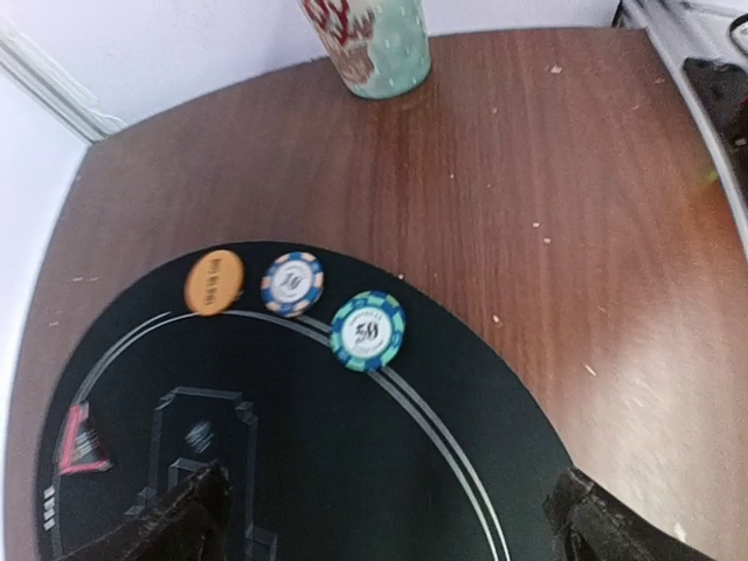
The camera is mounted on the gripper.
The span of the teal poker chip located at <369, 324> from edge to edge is 4.0 cm.
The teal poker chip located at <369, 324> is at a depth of 21.1 cm.
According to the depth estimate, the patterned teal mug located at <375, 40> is 23.2 cm from the camera.
